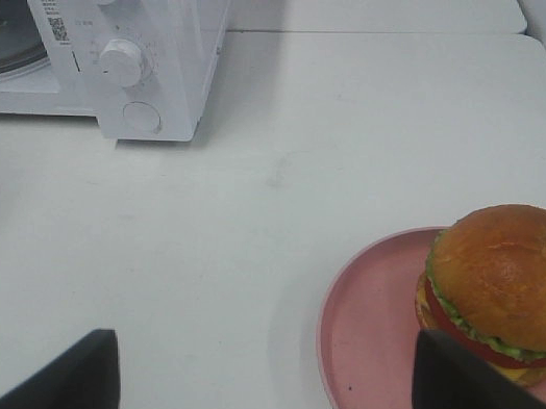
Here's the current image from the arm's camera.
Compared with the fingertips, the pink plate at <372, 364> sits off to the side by 80 mm to the right.
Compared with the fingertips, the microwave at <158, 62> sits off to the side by 88 mm to the left.
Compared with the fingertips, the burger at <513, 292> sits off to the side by 147 mm to the right.
